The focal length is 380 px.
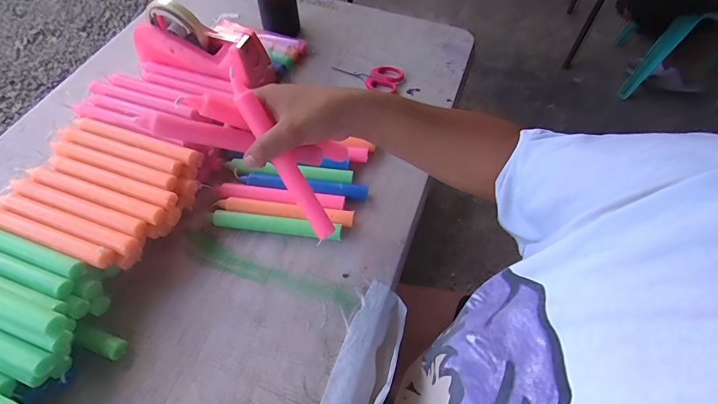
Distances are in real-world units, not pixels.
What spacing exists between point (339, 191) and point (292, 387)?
8.76 inches

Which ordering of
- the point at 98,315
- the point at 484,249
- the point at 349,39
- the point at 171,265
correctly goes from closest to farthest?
the point at 98,315
the point at 171,265
the point at 349,39
the point at 484,249

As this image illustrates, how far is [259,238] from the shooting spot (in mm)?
452

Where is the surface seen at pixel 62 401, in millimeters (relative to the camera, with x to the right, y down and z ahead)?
(-278, 187, 356)

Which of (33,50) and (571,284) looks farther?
(33,50)

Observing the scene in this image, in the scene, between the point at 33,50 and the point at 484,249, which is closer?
the point at 484,249

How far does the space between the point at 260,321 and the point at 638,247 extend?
1.104 ft

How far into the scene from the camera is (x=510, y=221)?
391 millimetres

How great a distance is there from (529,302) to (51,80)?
1.894 metres

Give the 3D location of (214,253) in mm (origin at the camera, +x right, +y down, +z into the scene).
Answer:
(-168, 60, 443)

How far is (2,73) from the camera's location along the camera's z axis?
151.1 cm

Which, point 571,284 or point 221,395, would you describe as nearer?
point 571,284

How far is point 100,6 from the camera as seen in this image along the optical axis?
171.9 cm

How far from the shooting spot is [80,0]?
5.675 ft

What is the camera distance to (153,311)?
1.323ft

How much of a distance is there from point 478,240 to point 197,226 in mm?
962

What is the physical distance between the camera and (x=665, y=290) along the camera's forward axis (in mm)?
206

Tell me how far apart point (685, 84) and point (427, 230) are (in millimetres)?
1795

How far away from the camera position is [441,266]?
3.890 feet

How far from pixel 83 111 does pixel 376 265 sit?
1.329ft

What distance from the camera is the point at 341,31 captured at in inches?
24.35

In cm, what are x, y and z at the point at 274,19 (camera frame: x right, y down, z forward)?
(-13.5, -29.2, 60.8)

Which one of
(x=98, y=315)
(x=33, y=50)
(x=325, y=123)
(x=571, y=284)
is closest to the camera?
(x=571, y=284)
